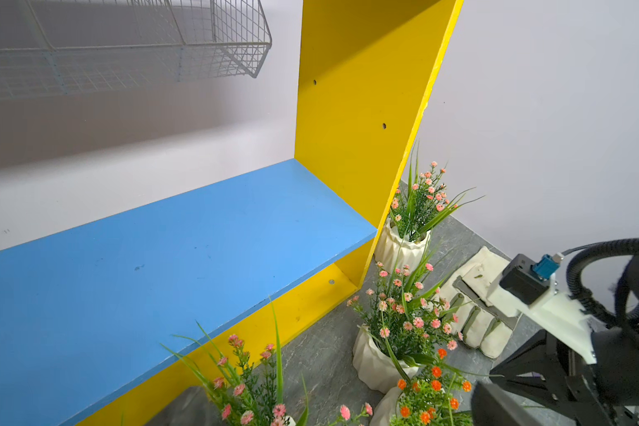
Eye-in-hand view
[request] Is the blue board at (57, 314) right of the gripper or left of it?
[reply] left
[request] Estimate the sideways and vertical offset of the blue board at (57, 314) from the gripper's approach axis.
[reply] 25.1 centimeters to the left / 7.8 centimeters down
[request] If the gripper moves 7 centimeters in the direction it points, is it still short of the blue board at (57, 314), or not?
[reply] yes
